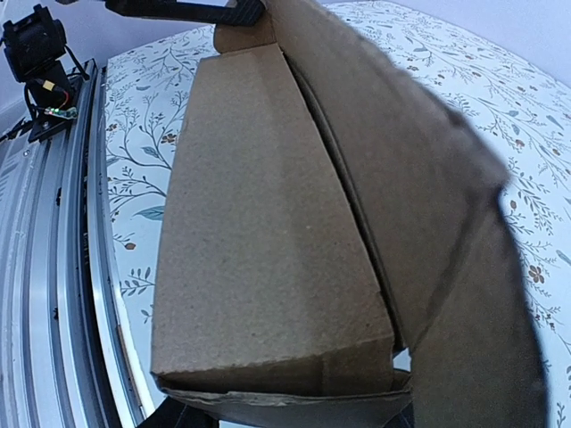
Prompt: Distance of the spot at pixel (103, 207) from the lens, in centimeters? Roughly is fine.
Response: ~22 centimeters

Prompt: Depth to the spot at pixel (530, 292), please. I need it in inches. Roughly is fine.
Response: ~6 inches

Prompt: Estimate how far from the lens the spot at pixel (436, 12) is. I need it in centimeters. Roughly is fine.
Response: ~55 centimeters

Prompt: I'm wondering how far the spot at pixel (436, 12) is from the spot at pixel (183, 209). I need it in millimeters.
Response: ~772 millimeters

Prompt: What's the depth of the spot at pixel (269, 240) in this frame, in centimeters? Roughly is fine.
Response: ~7 centimeters

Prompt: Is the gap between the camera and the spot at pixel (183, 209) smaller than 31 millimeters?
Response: no

